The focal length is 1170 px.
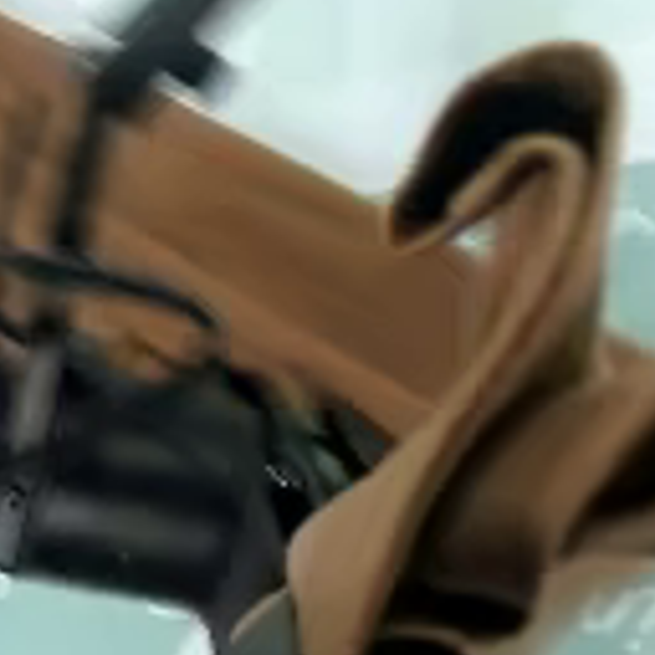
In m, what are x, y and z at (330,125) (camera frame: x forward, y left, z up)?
(0.430, -0.001, 0.073)

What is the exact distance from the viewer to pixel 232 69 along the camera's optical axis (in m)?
0.450

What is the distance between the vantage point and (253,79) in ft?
1.459

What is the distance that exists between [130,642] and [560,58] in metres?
0.275

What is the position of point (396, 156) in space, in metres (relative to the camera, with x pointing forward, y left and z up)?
(0.418, -0.024, 0.060)

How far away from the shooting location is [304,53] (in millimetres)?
435

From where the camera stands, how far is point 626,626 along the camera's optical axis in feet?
1.221

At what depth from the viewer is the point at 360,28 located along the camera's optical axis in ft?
1.394

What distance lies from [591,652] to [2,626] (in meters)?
0.257

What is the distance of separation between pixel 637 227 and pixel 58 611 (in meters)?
0.280

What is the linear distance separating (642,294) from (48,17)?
0.271 m

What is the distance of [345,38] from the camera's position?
0.428 meters

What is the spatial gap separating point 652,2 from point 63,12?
0.238m

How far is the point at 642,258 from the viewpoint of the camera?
1.232 ft

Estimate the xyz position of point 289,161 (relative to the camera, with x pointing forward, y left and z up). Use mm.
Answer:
(403, 13, 57)

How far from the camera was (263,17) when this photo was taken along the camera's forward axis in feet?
1.453

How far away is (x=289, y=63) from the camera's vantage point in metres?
0.438
